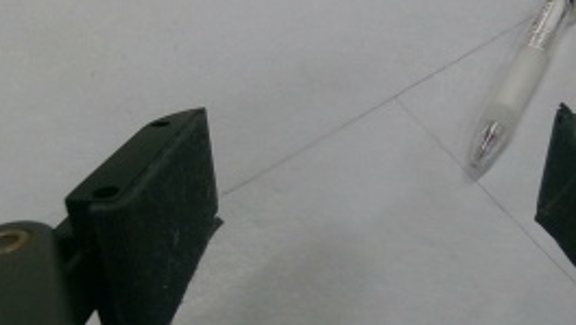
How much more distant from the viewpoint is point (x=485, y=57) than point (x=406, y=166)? 0.9 inches
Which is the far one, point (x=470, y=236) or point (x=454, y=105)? point (x=454, y=105)
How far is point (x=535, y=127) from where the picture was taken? 6.2 inches
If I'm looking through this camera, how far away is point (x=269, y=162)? 6.1 inches
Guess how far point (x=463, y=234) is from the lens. 5.5 inches
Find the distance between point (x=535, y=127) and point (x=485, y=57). 1.4 inches
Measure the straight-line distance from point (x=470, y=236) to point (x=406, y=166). 1.2 inches
